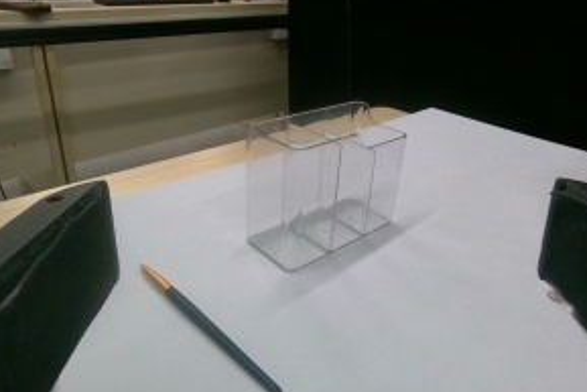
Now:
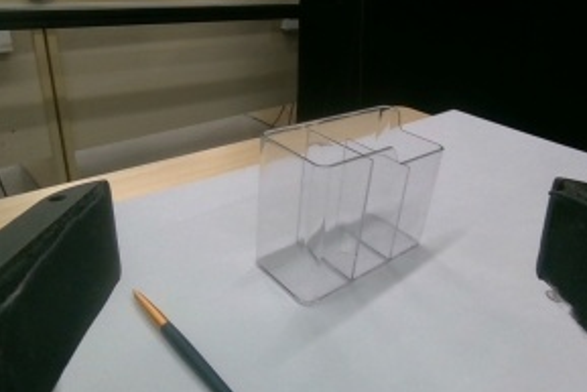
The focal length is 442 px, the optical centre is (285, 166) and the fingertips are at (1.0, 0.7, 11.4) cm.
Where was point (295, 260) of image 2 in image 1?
[280, 238]
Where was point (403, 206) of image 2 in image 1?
[372, 188]
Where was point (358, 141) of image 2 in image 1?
[332, 131]
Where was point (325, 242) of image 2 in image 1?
[306, 222]
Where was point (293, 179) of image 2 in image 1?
[274, 164]
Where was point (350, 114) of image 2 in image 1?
[324, 109]
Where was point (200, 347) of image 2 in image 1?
[199, 305]
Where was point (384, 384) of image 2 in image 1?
[357, 331]
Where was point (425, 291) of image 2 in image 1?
[396, 260]
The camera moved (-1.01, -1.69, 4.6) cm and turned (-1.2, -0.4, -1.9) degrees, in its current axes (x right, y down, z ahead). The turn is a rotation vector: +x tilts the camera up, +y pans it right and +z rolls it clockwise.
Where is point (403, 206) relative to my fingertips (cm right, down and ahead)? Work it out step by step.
Same point in image 1: (372, 188)
Lens distortion: small
Without the rotation = (372, 188) rotated by (1.2, 0.4, 1.9) degrees = (375, 182)
Disparity in x = 375 - 403 = -28 px
Pixels from centre = 375 - 285 = 90 px
Depth = (focal length * move right - pixels from centre * move ahead) / disparity = (442 * (-1.01) - 90 * 4.6) / (-28) = (-446.42 - 414) / (-28) = -860.42 / (-28) = 30.7 cm
Right of the camera = (x - centre x) * depth / focal length = (403 - 285) * 30.7 / 442 = 8.2 cm
Down from the camera = (y - centre y) * depth / focal length = (206 - 166) * 30.7 / 442 = 2.8 cm
From the fingertips = (right, down, depth) - fingertips = (8.2, 2.8, 30.7) - (1.0, 0.7, 11.4) = (7.2, 2.1, 19.3) cm
Between the fingers? no
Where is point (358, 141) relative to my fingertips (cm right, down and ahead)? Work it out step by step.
Same point in image 1: (332, 131)
Lens distortion: small
Without the rotation = (332, 131) rotated by (1.2, 0.4, 1.9) degrees = (337, 123)
Disparity in x = 337 - 358 = -21 px
Pixels from centre = 337 - 285 = 52 px
Depth = (focal length * move right - pixels from centre * move ahead) / disparity = (442 * (-1.01) - 52 * 4.6) / (-21) = (-446.42 - 239.2) / (-21) = -685.62 / (-21) = 32.6 cm
Right of the camera = (x - centre x) * depth / focal length = (358 - 285) * 32.6 / 442 = 5.4 cm
Down from the camera = (y - centre y) * depth / focal length = (141 - 166) * 32.6 / 442 = -1.8 cm
From the fingertips = (right, down, depth) - fingertips = (5.4, -1.8, 32.6) - (1.0, 0.7, 11.4) = (4.4, -2.5, 21.2) cm
Between the fingers? no
